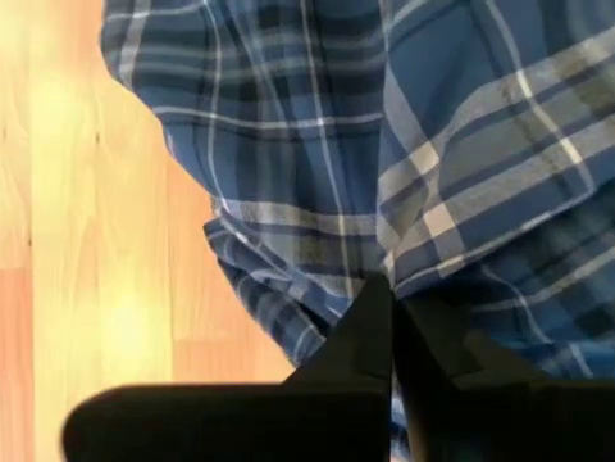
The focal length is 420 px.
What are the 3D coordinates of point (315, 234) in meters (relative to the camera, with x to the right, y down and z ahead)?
(0.003, 0.001, 0.127)

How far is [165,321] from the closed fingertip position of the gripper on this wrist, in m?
0.151

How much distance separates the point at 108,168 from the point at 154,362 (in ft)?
0.355

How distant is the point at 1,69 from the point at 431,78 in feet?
0.919

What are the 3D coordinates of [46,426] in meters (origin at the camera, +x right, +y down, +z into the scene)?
(-0.147, 0.111, 0.247)

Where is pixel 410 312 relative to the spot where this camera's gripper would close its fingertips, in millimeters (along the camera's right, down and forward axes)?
(0, -2, -27)

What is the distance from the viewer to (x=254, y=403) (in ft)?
0.114

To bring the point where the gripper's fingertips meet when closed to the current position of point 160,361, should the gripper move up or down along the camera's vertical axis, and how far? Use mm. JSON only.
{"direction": "down", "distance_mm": 49}

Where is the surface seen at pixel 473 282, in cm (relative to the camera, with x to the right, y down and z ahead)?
(4.0, 1.3, 9.7)

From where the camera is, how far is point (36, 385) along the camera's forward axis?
251 millimetres

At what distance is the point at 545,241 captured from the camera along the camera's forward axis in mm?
95

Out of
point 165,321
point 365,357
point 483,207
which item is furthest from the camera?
point 165,321

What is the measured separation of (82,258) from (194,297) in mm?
75

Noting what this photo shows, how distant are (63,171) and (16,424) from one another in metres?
0.149

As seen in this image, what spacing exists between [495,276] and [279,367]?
0.430 feet

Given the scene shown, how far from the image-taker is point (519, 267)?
0.096 m

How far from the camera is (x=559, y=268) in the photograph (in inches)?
3.77

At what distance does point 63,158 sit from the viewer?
25.1 centimetres

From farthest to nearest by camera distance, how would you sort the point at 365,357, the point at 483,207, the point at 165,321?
the point at 165,321 → the point at 483,207 → the point at 365,357

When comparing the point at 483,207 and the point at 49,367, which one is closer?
the point at 483,207

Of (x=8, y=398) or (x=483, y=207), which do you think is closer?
(x=483, y=207)

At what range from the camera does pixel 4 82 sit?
0.269 metres

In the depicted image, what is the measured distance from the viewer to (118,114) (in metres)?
0.238

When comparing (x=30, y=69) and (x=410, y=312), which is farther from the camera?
(x=30, y=69)

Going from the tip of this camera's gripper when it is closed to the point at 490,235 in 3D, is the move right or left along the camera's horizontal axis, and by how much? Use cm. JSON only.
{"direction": "right", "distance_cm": 2.1}

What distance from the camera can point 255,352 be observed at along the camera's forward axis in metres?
0.205

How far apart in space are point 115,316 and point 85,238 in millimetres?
48
